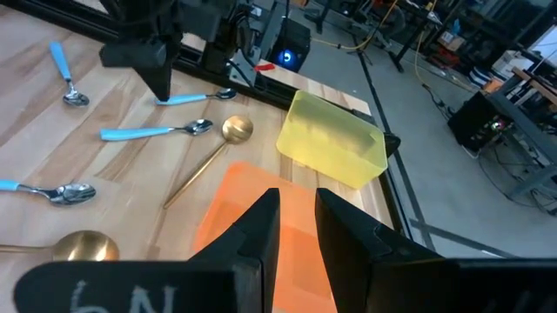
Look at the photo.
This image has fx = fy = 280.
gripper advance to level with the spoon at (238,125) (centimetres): 34.8
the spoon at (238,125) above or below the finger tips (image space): above
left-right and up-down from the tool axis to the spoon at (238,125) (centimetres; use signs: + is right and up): -7.2, -6.2
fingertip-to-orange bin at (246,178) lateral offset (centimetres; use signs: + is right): -4.9
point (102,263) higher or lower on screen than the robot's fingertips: lower
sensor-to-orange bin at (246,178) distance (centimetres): 35.6
